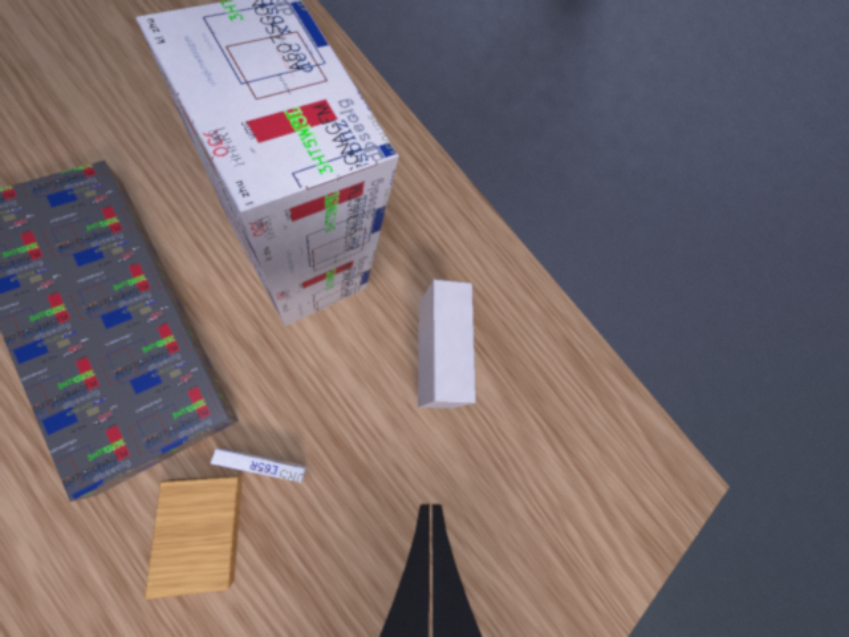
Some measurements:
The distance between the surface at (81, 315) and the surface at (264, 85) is 21.7 centimeters.
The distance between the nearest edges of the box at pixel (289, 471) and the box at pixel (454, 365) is 10.1 centimeters.
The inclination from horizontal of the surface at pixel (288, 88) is 0 degrees.
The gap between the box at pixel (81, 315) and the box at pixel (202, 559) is 1.4 centimeters.
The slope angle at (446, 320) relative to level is 0 degrees.
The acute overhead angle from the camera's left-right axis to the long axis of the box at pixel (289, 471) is 12 degrees.
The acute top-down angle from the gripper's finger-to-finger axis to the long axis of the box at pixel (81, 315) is 59 degrees.
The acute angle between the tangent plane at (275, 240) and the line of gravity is 0 degrees.
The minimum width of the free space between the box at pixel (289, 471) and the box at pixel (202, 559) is 0.6 centimeters.
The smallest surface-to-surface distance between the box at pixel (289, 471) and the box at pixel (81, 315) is 1.3 centimeters.
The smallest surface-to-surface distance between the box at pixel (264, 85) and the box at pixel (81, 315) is 6.3 centimeters.
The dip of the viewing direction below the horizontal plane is 69 degrees.
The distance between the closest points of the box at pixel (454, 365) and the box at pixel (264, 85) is 5.1 centimeters.
